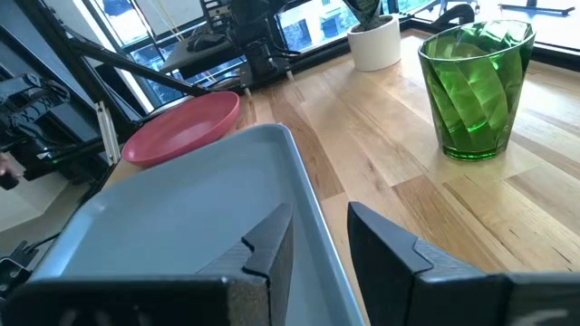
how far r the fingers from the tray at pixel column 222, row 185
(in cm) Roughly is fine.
33 centimetres
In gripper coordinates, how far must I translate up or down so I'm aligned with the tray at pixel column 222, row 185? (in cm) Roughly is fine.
12 centimetres down
